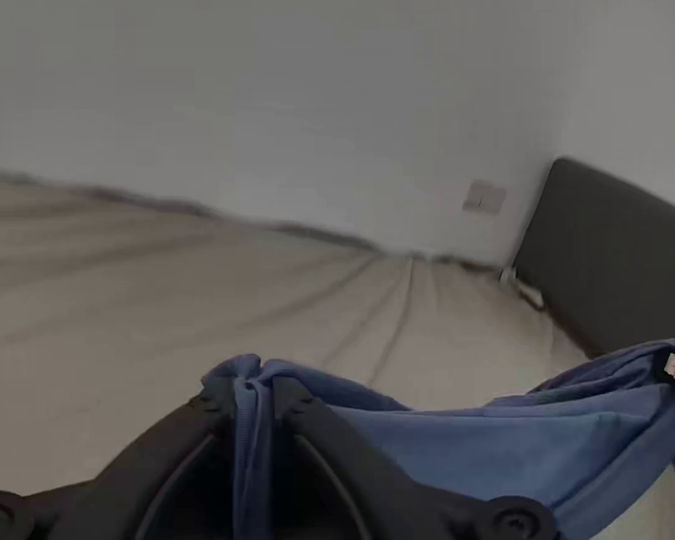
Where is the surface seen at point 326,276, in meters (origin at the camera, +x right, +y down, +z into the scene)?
(-0.027, 0.016, 0.865)

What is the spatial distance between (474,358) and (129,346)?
0.681 meters

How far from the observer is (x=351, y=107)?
0.926 m

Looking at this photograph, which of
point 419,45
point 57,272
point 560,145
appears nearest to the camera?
point 57,272

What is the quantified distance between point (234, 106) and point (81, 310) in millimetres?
652

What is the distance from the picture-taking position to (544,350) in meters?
0.889

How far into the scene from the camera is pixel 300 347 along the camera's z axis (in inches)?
23.56

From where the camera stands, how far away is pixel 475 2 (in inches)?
33.33

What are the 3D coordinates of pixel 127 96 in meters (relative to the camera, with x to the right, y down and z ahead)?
(-0.544, -0.463, 0.745)

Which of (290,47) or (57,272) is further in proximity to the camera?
(290,47)

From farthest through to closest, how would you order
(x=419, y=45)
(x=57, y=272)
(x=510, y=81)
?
(x=510, y=81) → (x=419, y=45) → (x=57, y=272)

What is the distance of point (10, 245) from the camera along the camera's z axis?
1.635ft

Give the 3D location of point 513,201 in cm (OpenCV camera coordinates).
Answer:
(66.4, -23.1, 122.5)

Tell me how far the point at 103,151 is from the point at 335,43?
72.2cm

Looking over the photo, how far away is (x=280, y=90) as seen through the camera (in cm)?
85.4

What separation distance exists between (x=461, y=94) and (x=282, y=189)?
0.633 meters

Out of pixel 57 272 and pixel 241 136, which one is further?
pixel 241 136

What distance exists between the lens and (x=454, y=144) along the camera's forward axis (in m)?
1.059

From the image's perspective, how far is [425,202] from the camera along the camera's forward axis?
1136 mm

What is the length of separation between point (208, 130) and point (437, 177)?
716 millimetres

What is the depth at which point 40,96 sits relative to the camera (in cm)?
65.9

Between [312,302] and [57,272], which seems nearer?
[57,272]

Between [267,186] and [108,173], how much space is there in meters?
0.472
